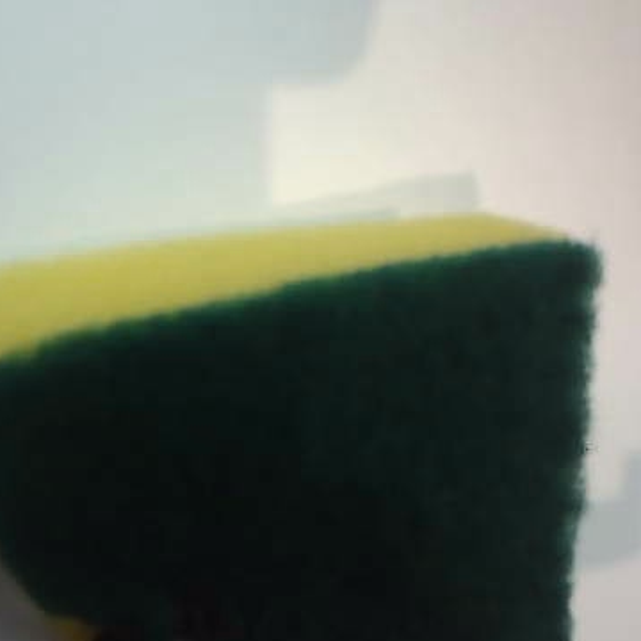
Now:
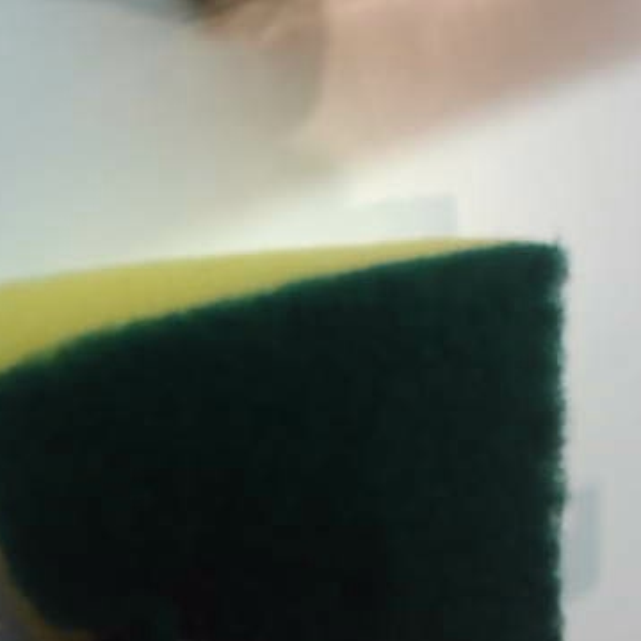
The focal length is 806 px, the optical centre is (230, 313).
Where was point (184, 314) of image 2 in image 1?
moved
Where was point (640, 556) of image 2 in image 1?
out of view
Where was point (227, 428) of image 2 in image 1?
moved
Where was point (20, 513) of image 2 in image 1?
on the gripper
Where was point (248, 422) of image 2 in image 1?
moved
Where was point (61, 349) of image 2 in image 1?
moved
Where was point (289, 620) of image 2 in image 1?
moved
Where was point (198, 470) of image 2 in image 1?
moved
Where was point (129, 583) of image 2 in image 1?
moved
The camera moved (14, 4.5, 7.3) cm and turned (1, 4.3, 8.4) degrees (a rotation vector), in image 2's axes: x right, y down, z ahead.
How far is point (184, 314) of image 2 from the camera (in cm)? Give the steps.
Same point in image 1: it moved, so can't triangulate
Depth ≈ 8.5 cm
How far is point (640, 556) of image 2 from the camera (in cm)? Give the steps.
Same point in image 1: out of view, so can't triangulate
Depth ≈ 15.0 cm
